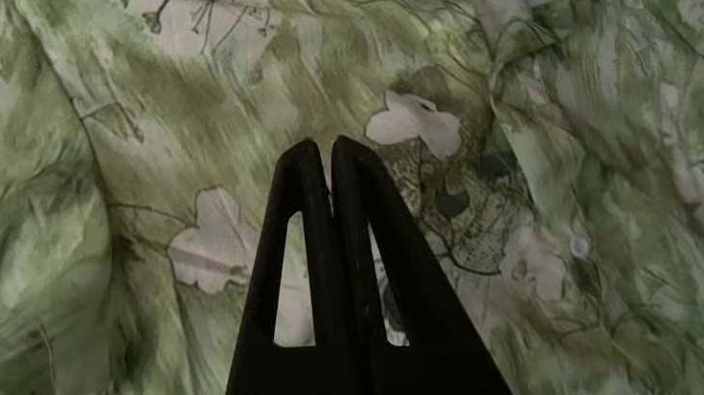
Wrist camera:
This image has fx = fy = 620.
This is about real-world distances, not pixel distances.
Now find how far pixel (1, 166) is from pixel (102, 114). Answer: 4.7 cm
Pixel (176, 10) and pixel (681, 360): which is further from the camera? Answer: pixel (681, 360)
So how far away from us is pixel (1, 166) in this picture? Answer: 22.4 cm
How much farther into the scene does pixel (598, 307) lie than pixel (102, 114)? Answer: 10.1 cm
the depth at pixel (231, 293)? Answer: 25.6 cm
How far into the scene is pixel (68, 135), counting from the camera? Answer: 24.1 cm
